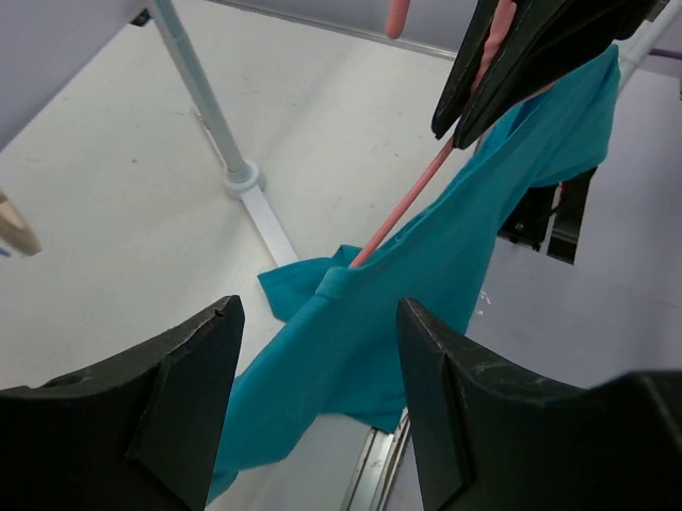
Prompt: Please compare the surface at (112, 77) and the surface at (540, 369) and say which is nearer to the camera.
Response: The surface at (540, 369).

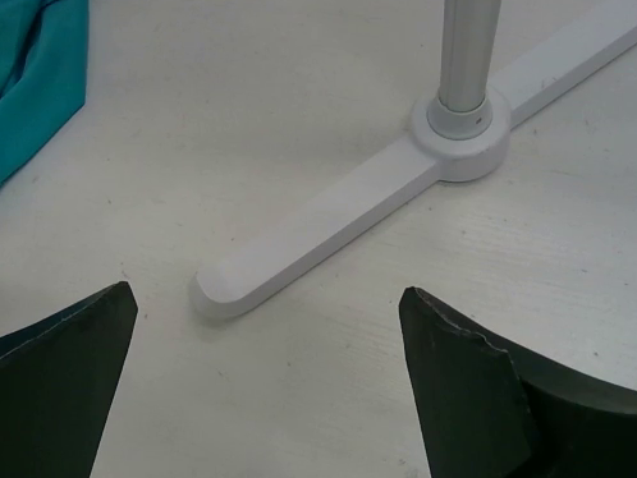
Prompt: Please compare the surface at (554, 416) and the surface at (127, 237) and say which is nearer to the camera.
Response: The surface at (554, 416).

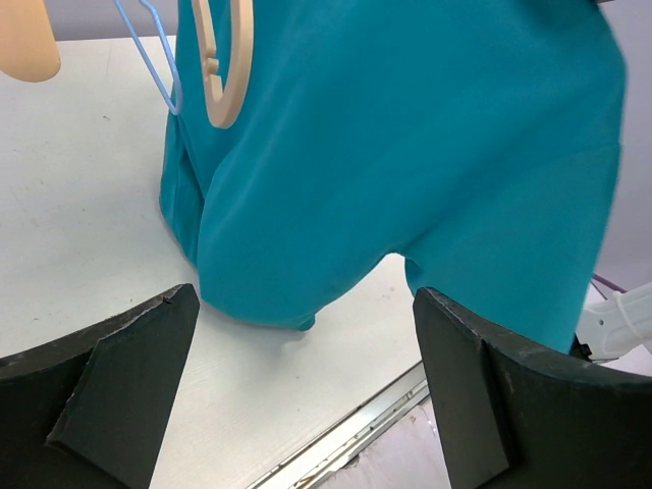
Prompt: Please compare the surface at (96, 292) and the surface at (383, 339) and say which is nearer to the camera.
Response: The surface at (96, 292).

